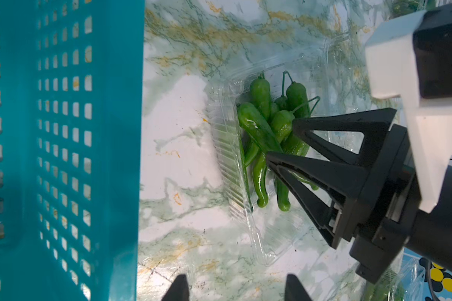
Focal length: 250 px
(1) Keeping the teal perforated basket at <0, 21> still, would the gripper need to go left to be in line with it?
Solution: Yes.
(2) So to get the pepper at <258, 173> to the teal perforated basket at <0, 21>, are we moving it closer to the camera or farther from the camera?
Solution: closer
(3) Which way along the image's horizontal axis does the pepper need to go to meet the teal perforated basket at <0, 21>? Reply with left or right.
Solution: left
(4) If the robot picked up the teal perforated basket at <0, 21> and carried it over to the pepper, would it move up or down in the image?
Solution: down
